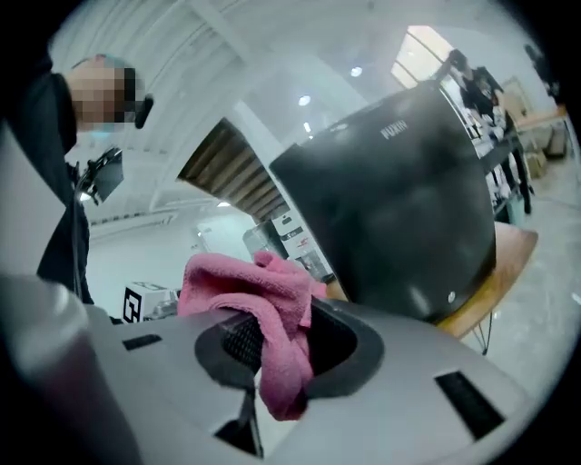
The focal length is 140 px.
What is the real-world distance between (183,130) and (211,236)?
109.79 inches

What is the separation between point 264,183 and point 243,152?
2.470 feet

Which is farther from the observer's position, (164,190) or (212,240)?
(212,240)

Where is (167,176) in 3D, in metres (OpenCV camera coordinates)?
(-1.794, -0.772, 1.575)

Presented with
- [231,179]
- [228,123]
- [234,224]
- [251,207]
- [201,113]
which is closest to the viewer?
[201,113]

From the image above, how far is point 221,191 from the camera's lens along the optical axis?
2492 millimetres

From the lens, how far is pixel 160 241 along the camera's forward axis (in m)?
2.27

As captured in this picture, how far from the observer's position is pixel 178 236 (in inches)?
106.54

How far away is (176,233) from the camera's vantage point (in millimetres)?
2694

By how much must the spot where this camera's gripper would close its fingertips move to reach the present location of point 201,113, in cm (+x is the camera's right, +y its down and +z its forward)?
(-103.1, -142.8, 106.8)

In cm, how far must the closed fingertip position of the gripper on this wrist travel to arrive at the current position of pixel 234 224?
466.7

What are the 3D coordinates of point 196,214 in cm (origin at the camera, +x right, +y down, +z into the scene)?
(-257.0, -38.7, 342.4)

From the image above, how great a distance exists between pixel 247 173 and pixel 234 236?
2.41 metres

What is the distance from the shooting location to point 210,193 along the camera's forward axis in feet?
7.97

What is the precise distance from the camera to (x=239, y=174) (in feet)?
7.74

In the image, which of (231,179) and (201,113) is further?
(231,179)

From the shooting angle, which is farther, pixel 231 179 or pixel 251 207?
pixel 251 207

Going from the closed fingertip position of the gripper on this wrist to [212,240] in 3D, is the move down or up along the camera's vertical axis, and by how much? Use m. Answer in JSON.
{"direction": "down", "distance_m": 0.267}

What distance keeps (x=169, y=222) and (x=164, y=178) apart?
1529mm

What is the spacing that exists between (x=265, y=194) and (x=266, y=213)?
0.60 metres

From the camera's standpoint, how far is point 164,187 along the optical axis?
5.630 ft

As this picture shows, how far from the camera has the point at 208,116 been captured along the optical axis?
120.0 cm

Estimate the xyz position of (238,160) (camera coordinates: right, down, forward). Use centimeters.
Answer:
(-85.7, -116.9, 213.6)

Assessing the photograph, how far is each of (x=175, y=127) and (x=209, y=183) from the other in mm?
1154

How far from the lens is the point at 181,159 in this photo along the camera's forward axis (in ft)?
4.92

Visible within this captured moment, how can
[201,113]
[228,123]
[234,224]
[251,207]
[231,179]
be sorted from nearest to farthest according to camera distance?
[201,113] → [228,123] → [231,179] → [251,207] → [234,224]
